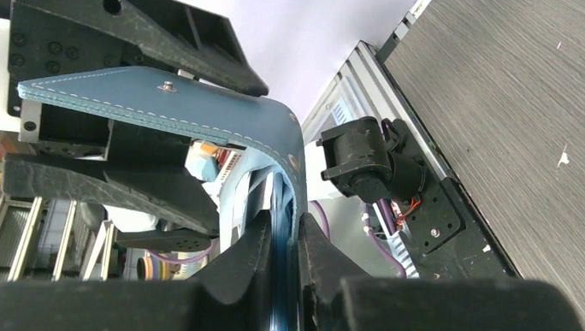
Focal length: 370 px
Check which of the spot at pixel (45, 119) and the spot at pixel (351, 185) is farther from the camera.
spot at pixel (351, 185)

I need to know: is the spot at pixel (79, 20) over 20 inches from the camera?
no

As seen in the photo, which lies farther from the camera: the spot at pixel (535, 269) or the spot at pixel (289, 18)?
spot at pixel (289, 18)

